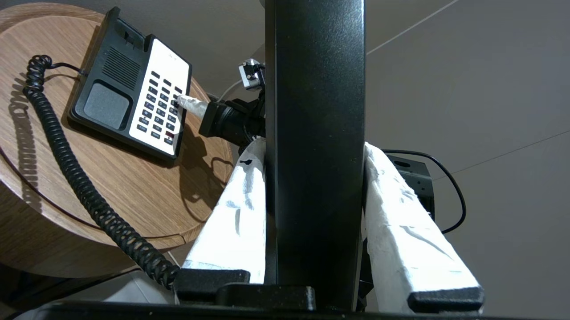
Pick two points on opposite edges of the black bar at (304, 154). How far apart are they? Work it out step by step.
True size: about 4.0 cm
Endpoints: (266, 154), (363, 154)
Apparent size = 363 - 266 = 97 px
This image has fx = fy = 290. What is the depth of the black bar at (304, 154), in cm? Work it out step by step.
Distance from the camera = focal length * true size / apparent size = 290 * 4.0 / 97 = 12.0 cm
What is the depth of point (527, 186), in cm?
81.6
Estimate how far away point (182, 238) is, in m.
0.442
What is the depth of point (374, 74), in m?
1.058
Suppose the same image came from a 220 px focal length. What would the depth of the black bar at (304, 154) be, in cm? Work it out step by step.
Distance from the camera = focal length * true size / apparent size = 220 * 4.0 / 97 = 9.1 cm
